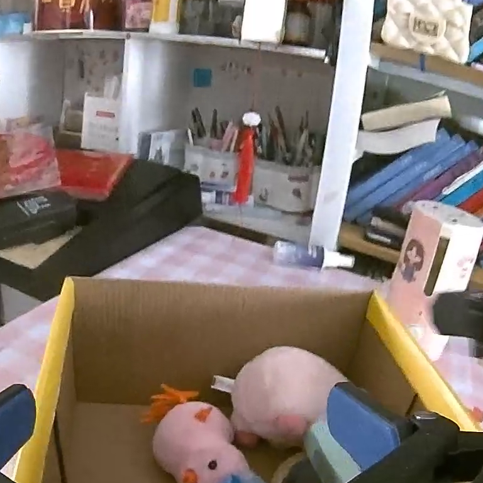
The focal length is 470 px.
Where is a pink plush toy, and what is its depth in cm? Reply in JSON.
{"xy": [280, 390], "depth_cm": 30.3}
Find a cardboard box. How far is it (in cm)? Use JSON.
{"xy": [119, 339], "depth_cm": 34.6}
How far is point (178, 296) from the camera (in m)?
0.34
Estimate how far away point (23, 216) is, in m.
0.60
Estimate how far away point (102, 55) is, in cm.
108.2
